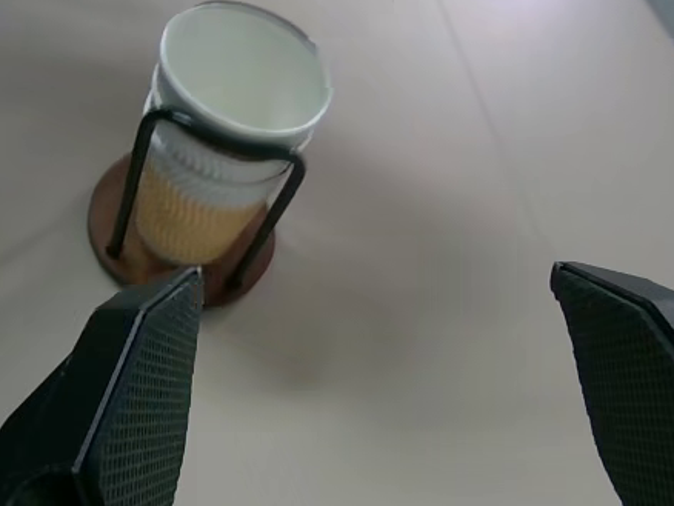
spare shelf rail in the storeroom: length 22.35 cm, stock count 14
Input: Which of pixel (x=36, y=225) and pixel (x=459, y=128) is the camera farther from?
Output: Pixel (x=459, y=128).
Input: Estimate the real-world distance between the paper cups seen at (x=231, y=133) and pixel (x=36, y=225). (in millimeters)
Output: Approximately 133 mm.
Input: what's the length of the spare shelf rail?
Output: 22.35 cm
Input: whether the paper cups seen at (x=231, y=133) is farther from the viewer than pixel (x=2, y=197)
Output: No.
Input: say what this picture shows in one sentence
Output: A white and tan cup sits in a holder with a brown round base and black bars, on a pale surface in front of an open gripper.
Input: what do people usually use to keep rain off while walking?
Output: an umbrella
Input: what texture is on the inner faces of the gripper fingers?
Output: a fine grid texture
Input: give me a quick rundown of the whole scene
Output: Two dark gripper fingers reach in from the lower left and right edges over a pale, mostly empty surface. At the upper left, a white and tan cup stands in a holder with a round brown base and black bars. Nothing is between the fingers.
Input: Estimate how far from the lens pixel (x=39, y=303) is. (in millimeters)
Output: Approximately 276 mm.
